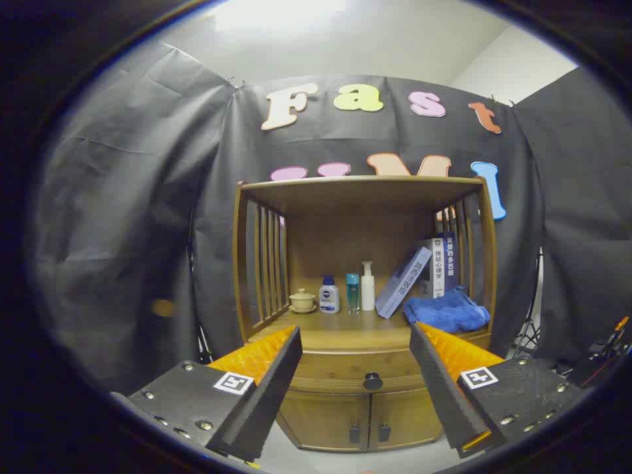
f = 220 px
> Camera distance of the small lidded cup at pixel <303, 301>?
Around 63.7 cm.
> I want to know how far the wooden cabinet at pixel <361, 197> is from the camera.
53.6 cm or so.
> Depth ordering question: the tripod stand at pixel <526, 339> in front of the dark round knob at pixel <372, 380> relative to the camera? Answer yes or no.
No.
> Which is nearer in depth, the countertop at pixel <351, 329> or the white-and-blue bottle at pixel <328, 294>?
I'd say the countertop.
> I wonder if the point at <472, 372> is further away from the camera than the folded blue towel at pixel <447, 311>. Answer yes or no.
No.
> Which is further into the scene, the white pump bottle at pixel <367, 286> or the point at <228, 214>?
I'd go with the point at <228, 214>.
